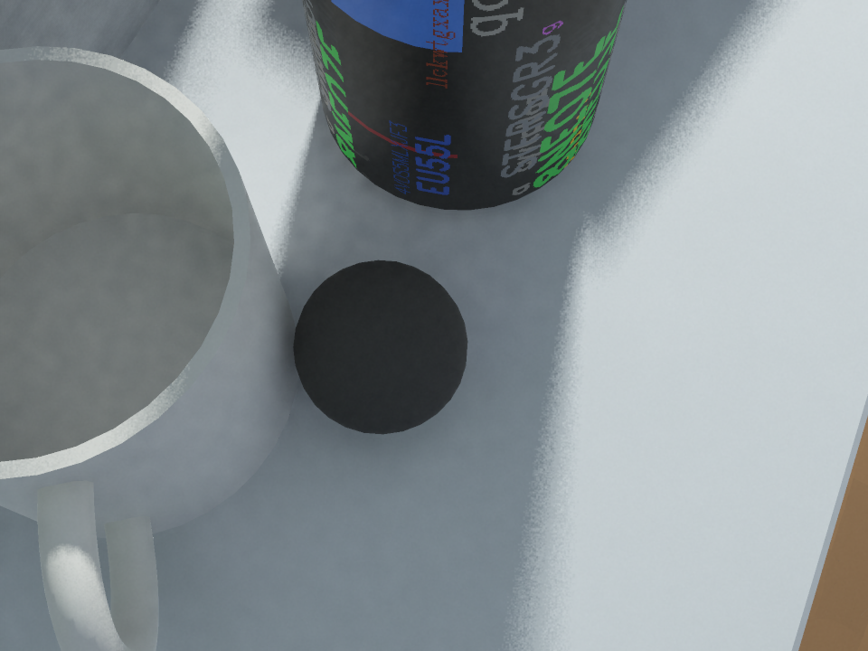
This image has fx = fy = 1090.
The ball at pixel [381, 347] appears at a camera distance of 23.1 centimetres.
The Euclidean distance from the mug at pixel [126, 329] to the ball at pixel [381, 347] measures 7.5 centimetres.
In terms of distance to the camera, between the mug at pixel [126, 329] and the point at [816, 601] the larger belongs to the point at [816, 601].
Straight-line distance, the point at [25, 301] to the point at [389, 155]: 9.8 centimetres.
